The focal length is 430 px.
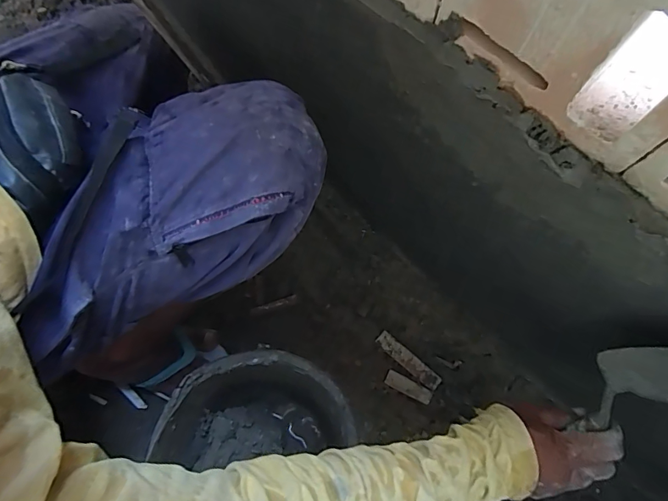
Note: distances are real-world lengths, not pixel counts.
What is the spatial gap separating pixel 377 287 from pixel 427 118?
353 mm

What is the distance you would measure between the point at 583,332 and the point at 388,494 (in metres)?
0.28

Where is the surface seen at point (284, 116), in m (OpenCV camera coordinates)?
(-0.046, -0.124, 0.395)

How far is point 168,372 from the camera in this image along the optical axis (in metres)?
0.66

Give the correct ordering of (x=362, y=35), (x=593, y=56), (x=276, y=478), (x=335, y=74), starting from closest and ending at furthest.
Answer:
(x=593, y=56), (x=276, y=478), (x=362, y=35), (x=335, y=74)

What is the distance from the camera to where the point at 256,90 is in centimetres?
40.3

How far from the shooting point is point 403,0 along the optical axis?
0.39 metres

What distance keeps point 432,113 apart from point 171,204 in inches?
10.45

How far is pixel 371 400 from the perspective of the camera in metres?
0.68

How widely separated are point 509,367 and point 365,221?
0.33 meters

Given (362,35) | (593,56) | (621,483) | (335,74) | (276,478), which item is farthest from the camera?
(621,483)

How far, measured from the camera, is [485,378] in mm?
677

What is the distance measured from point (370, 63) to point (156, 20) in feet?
0.80

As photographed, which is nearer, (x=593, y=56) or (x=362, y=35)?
(x=593, y=56)

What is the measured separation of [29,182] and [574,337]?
57.8 centimetres

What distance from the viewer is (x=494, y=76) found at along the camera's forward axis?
37.2cm

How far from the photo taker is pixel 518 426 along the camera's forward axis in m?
0.41

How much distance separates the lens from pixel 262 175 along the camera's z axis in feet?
1.25

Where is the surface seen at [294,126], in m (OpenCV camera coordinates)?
(-0.037, -0.116, 0.397)

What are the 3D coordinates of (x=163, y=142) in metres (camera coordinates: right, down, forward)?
(-0.154, -0.098, 0.381)

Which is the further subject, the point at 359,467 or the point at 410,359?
the point at 410,359

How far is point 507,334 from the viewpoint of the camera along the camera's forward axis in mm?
626

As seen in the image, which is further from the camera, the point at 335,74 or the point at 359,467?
the point at 335,74
